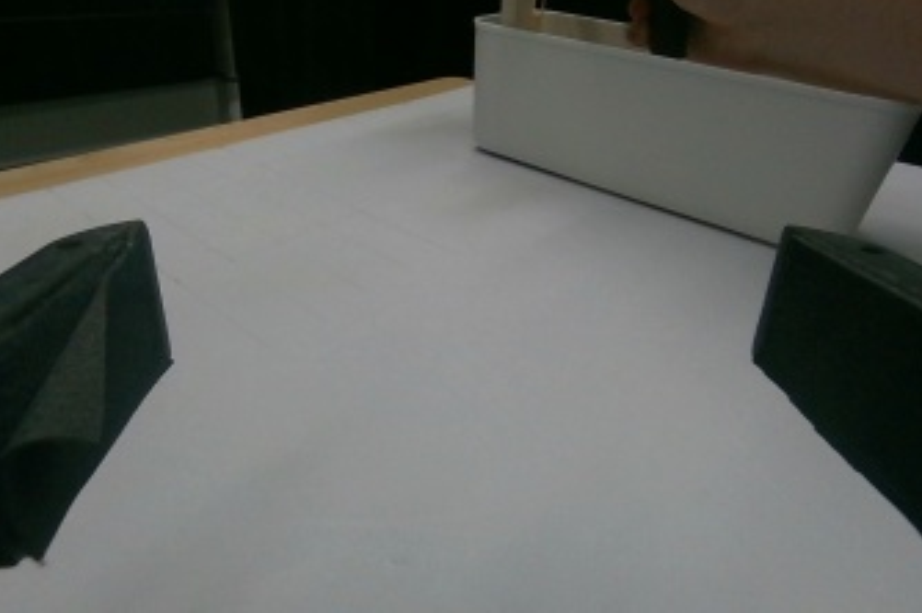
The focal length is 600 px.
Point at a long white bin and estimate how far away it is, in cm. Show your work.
Location: (674, 122)
Edge pixels: (476, 71), (877, 184)
Size in pixels = sqrt((877 - 476)^2 + (184 - 71)^2) = 417 px
True size ≈ 25.8 cm
Depth = focal length * true size / size in pixels = 600 * 25.8 / 417 = 37.1 cm
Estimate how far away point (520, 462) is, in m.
0.21
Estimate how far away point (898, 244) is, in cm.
38.3
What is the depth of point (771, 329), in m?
0.09
